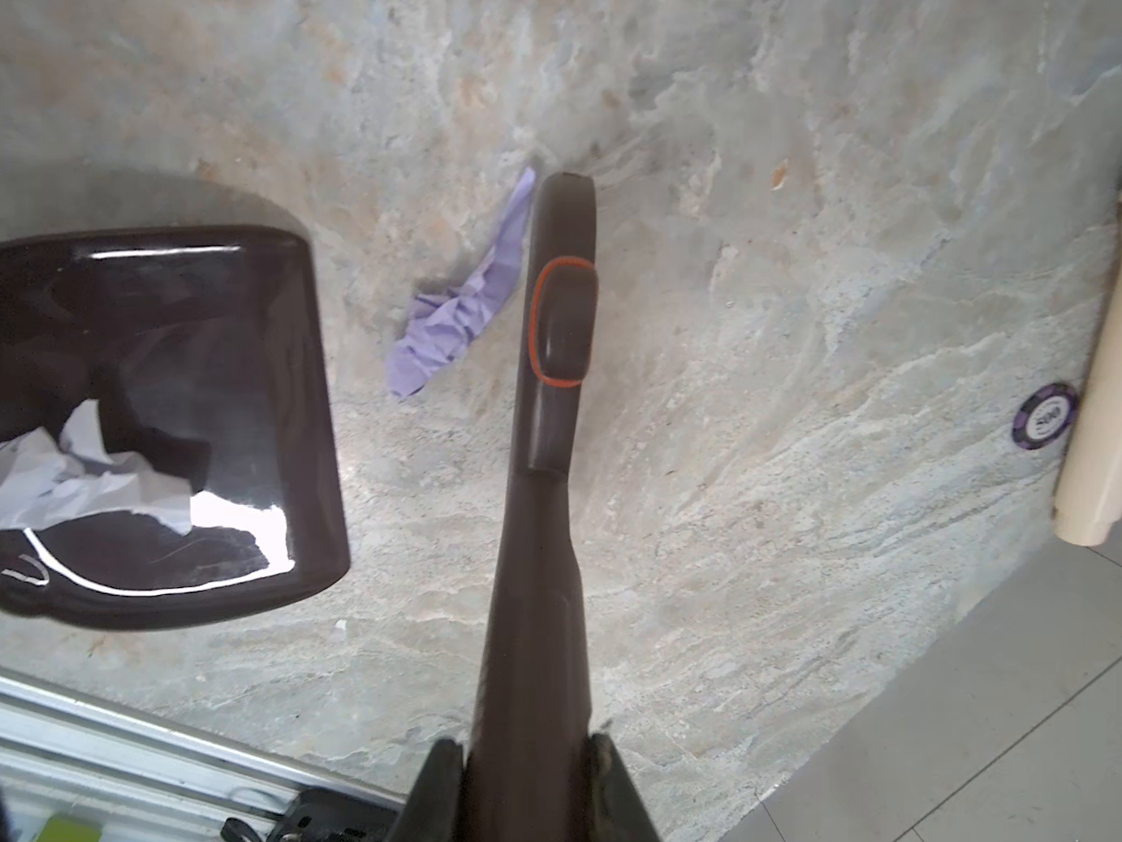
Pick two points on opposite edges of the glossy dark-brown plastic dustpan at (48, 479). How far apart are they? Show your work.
Real size: about 16.4 cm
Edge pixels: (30, 237), (59, 621)
Size in pixels = sqrt((59 - 30)^2 + (621 - 237)^2) = 385 px
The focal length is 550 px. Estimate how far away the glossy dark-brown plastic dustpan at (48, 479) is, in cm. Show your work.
Depth = focal length * real size / size in pixels = 550 * 16.4 / 385 = 23.4 cm
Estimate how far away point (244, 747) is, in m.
0.33
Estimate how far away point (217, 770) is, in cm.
33.3
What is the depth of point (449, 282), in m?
0.24
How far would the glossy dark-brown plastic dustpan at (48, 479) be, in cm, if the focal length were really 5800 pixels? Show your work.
Depth = focal length * real size / size in pixels = 5800 * 16.4 / 385 = 247.1 cm
